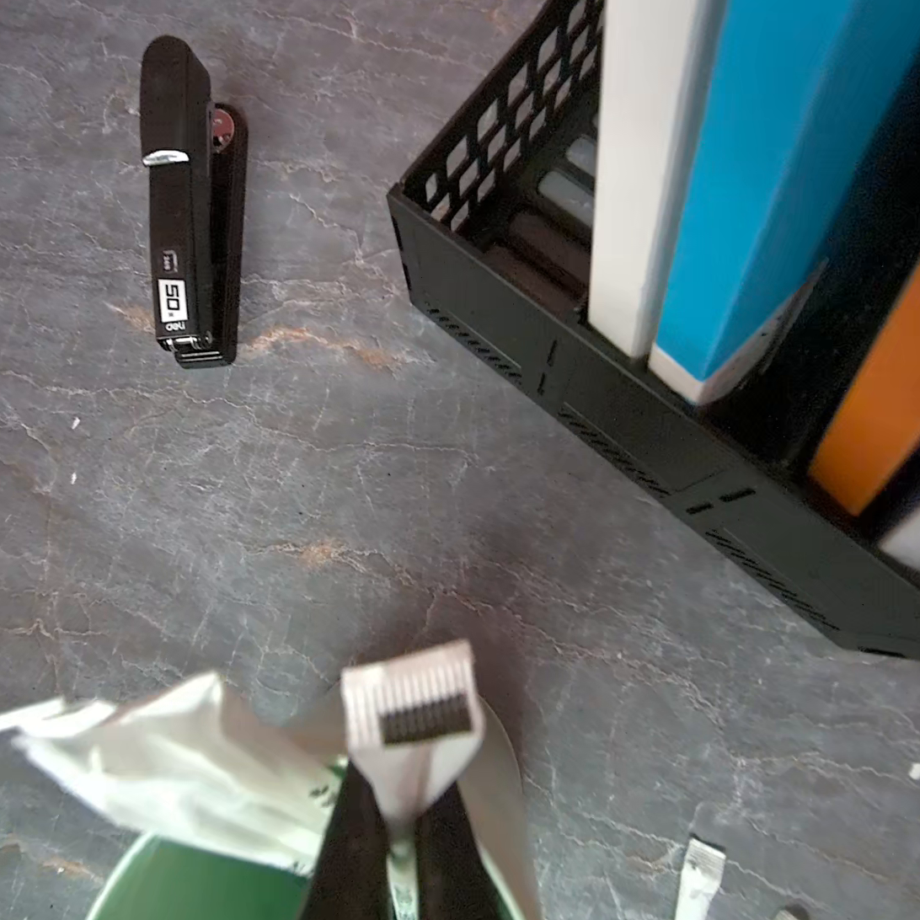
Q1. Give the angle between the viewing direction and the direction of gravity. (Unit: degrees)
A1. Approx. 12 degrees.

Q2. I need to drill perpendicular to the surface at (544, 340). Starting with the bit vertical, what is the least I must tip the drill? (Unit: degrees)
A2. Approx. 90 degrees.

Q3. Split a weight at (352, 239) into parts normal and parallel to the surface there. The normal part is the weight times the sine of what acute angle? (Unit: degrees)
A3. Approx. 90 degrees.

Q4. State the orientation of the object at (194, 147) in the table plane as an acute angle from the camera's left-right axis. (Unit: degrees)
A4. Approx. 87 degrees.

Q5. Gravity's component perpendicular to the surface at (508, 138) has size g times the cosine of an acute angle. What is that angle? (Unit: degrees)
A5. Approx. 86 degrees.

